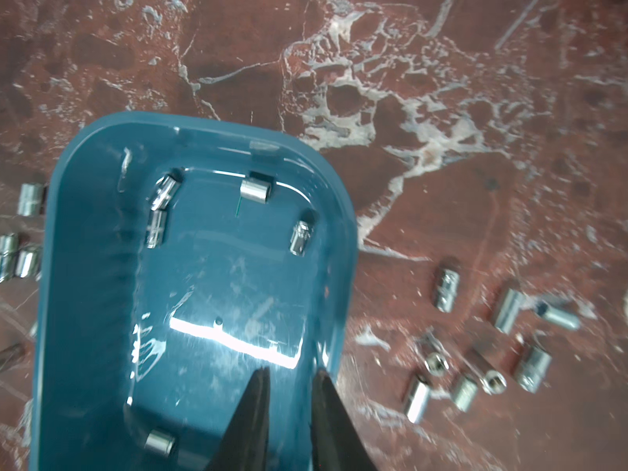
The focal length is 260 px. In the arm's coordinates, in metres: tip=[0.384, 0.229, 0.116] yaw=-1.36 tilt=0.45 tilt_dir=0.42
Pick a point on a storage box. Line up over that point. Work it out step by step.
Storage box: pixel (89, 285)
Where the gripper would land: (303, 303)
Error right in the image ~ -0.135 m
Error up in the image ~ 0.016 m
Image right, in the arm's axes = (cos(yaw), sin(yaw)) = (cos(-1.36), sin(-1.36)) = (0.209, -0.978)
Image up, in the arm's axes = (-sin(yaw), cos(yaw)) = (0.978, 0.209)
Move = error right * image right + error up * image up = -0.135 * (0.209, -0.978) + 0.016 * (0.978, 0.209) = (-0.013, 0.135) m
Target = tip + move = (0.384, 0.229) + (-0.013, 0.135) = (0.371, 0.364) m
Length of the move = sqrt((-0.013)**2 + 0.135**2) = 0.136 m
Already lined up (within 0.02 m)? 0.136 >= 0.02, so no
